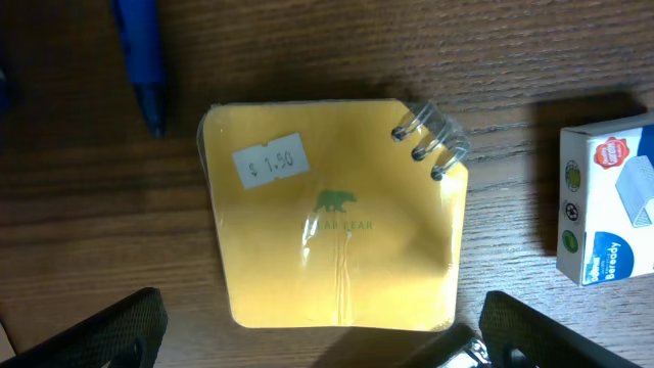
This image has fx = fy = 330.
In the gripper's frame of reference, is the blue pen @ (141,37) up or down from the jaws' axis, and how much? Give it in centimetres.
up by 7.0 centimetres

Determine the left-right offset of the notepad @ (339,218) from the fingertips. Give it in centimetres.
right by 0.5 centimetres

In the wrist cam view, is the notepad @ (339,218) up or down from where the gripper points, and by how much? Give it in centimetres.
up by 1.6 centimetres

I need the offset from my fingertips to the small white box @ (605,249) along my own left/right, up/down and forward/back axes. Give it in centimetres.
right by 8.7 centimetres, then up by 1.0 centimetres, then forward by 1.3 centimetres

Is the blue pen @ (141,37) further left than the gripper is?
yes

